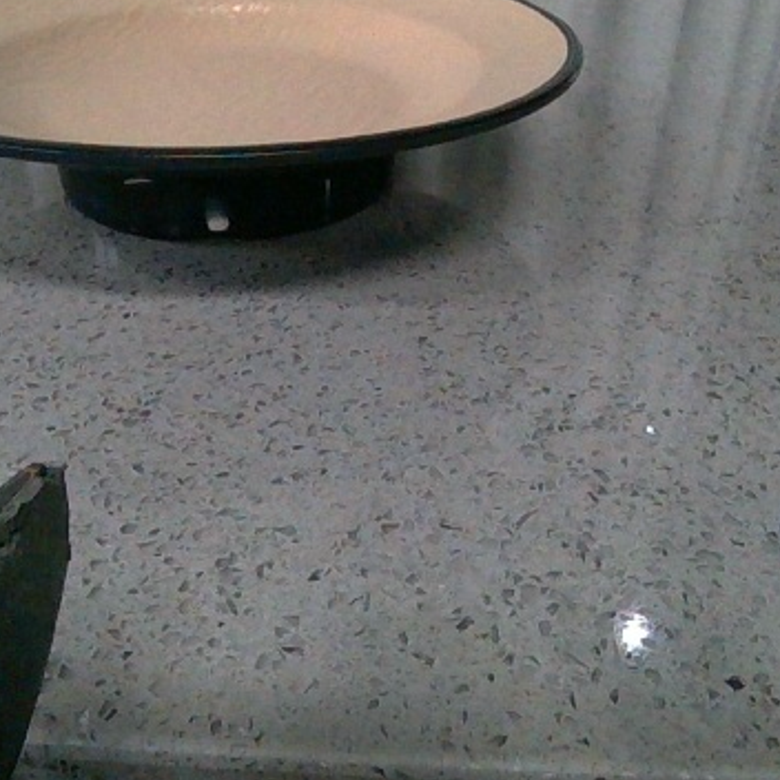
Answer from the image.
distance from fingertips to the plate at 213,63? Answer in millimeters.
It measures 272mm.
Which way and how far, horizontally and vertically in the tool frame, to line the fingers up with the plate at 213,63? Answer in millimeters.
It's 56mm to the left and 24mm down in the gripper's frame.
